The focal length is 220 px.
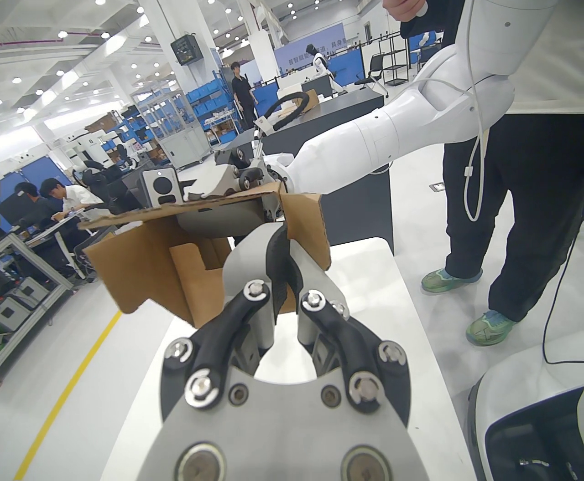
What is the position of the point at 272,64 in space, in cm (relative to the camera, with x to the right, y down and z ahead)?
(-34.2, -479.9, 563.8)

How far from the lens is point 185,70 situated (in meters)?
5.245

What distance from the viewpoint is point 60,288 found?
230.3 centimetres

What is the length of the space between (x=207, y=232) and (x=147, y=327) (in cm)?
186.2

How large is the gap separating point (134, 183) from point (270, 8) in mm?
5810

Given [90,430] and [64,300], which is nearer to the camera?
[90,430]

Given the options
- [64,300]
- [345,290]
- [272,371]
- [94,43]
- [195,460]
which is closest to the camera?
[195,460]

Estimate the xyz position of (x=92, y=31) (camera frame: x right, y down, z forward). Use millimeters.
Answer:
(-4336, -4774, 4256)

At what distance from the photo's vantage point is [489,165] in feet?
1.923

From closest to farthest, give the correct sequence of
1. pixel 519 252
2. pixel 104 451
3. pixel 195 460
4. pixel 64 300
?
pixel 195 460 → pixel 519 252 → pixel 104 451 → pixel 64 300

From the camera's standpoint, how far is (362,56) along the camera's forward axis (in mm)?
4251

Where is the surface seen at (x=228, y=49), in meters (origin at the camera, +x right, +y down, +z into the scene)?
(-1.531, -5.243, 5.620)

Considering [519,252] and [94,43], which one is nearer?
[519,252]

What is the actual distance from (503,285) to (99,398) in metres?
2.183

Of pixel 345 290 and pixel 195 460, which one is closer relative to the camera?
pixel 195 460

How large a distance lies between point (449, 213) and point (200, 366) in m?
1.028

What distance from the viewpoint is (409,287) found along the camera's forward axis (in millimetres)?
1179

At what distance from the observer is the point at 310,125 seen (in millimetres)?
902

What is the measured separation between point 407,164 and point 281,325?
7.610ft

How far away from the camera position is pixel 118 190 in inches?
136.85

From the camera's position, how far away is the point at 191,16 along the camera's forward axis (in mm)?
4466

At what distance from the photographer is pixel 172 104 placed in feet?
16.273

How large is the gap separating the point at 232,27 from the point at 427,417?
7914 millimetres
